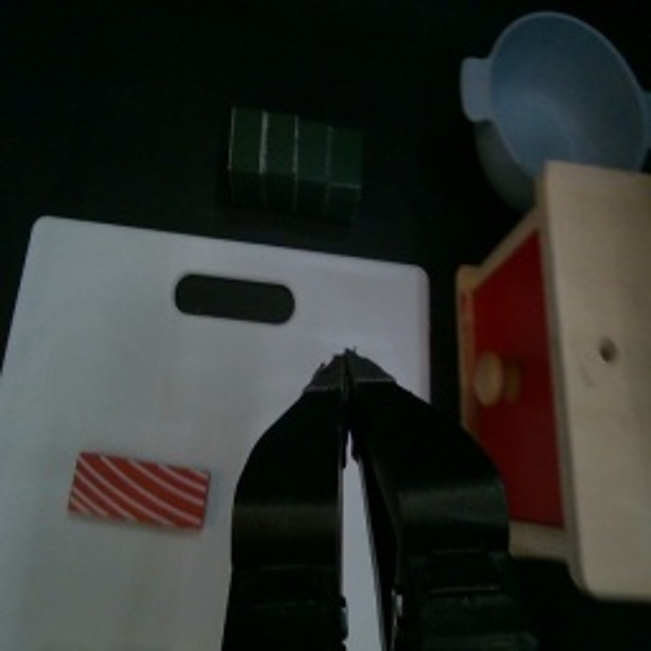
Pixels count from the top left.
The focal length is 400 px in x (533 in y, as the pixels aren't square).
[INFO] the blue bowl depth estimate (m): 0.285
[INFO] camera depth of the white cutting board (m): 0.248
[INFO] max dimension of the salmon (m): 0.072
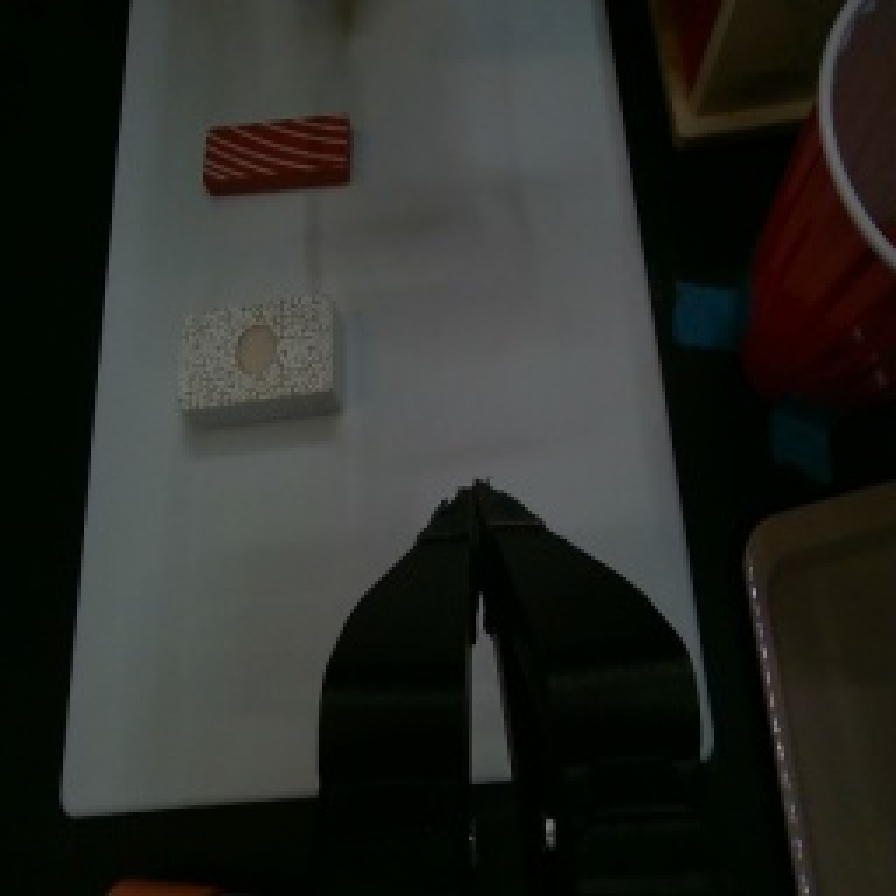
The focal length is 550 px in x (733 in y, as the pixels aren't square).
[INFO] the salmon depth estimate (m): 0.273
